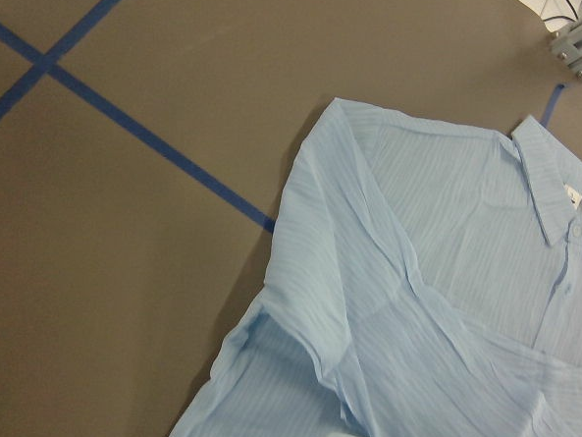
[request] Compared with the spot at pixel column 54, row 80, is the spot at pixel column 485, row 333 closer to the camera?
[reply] No
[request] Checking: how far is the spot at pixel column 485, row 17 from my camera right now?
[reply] 500 millimetres
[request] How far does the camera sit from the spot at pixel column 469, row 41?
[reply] 481 millimetres
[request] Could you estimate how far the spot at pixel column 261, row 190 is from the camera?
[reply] 349 millimetres
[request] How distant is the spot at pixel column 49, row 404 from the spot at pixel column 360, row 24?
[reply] 391 millimetres
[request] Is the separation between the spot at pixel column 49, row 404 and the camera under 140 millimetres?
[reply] No
